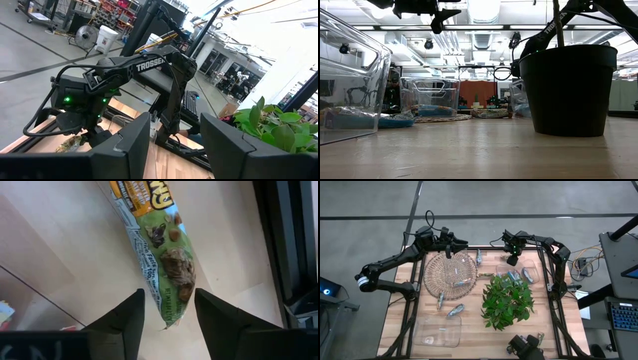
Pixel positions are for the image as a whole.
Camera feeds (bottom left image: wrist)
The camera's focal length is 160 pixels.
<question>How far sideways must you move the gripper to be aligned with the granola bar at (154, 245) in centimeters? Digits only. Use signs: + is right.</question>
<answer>-1.2</answer>
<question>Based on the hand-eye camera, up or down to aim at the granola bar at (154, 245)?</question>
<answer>up</answer>
